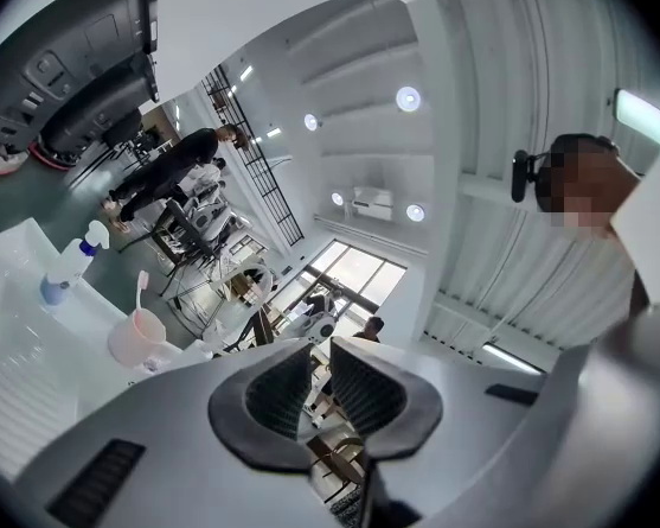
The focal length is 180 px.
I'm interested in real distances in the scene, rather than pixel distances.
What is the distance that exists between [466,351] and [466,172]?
12.259 ft

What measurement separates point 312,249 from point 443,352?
18.667 ft

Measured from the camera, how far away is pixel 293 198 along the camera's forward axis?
693.9cm

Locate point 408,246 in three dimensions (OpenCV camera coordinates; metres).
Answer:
(2.432, -0.537, 5.307)

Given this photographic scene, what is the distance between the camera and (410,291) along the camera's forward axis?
482.0cm

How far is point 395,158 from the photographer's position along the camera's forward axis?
4.725 meters

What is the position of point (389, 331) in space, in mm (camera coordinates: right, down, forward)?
(1499, 1712, 4296)

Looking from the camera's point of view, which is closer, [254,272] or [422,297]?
[422,297]

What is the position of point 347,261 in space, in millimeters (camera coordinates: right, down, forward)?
(677, -90, 6764)

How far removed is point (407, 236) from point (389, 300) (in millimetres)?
2219

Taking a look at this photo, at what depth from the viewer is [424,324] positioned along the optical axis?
10.518 ft

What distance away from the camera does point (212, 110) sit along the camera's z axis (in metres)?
3.431

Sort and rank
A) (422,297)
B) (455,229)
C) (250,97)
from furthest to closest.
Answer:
(250,97) → (422,297) → (455,229)

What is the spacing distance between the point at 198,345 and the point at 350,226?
674.7 centimetres

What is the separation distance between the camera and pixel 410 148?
13.874 feet

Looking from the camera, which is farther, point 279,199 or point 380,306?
point 279,199

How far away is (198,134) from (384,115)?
4843 millimetres

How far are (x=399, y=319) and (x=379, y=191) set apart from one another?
3.795 metres

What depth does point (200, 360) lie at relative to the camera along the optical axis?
32.2 centimetres

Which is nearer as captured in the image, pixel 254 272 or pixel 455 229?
pixel 455 229

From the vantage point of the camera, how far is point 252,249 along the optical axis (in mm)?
7858

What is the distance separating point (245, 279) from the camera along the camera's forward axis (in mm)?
5263

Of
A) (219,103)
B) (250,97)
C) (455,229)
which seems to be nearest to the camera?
(455,229)
